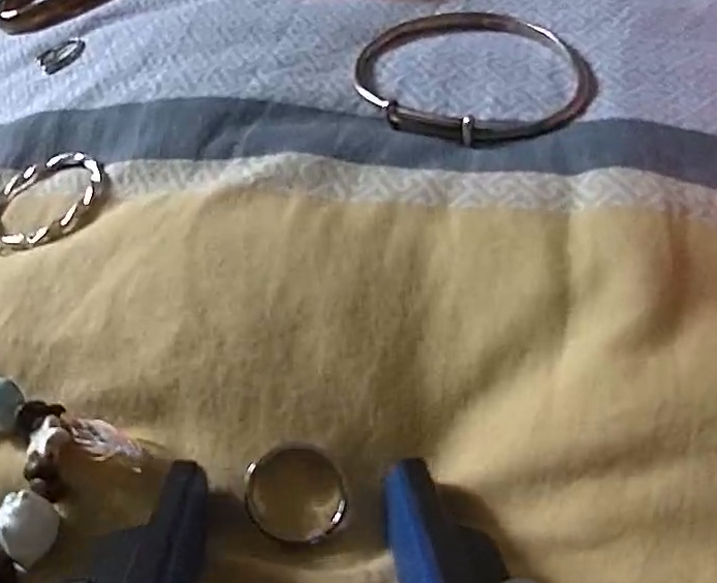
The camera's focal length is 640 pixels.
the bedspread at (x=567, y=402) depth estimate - 11.2 centimeters
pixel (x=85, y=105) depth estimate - 19.7 centimeters
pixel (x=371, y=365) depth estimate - 12.5 centimeters
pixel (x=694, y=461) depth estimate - 10.1 centimeters
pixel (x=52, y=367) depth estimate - 13.1 centimeters
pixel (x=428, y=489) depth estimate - 10.2 centimeters
